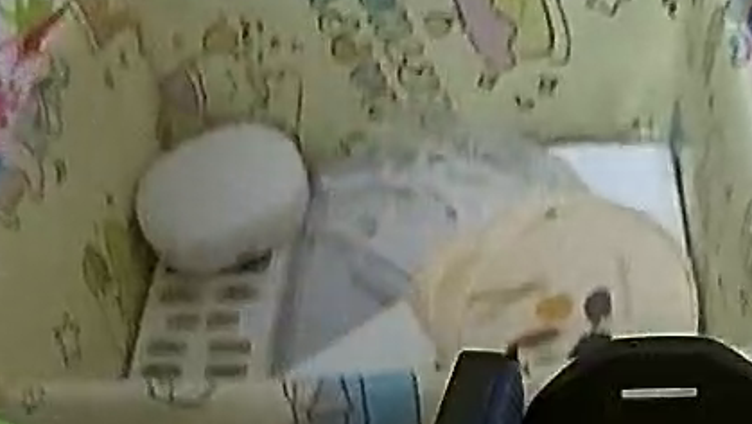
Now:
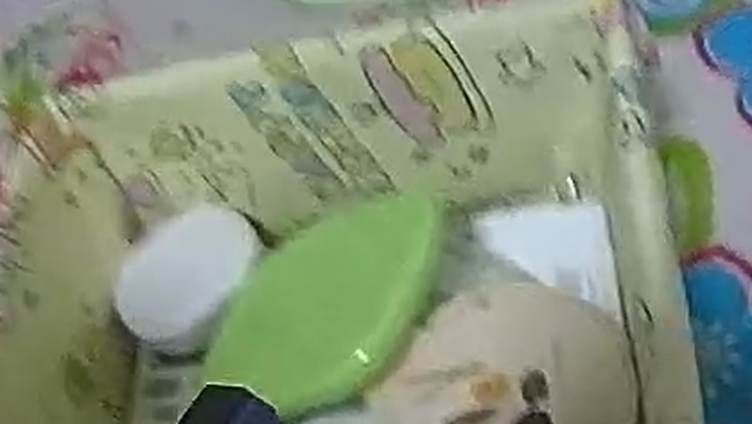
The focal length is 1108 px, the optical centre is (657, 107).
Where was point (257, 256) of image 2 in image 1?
[296, 170]
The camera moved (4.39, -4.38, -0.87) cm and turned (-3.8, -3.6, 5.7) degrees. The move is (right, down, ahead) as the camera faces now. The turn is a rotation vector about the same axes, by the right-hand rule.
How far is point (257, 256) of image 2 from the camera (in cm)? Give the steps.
In image 1: (296, 170)
Lens distortion: too large to triangulate
Depth: about 34.4 cm
